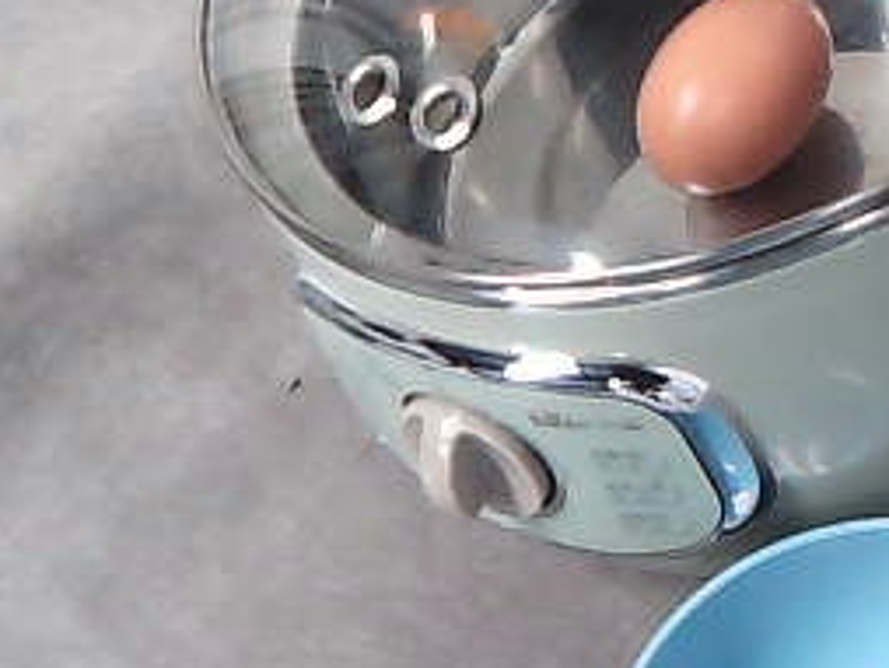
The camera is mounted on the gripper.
### If this photo were flipped horizontally, which side would the egg at <729, 89> be on, left or right?
Left

### To get rid of the egg at <729, 89> with a single half-width crop, which side should I cut away, right or left?
Right

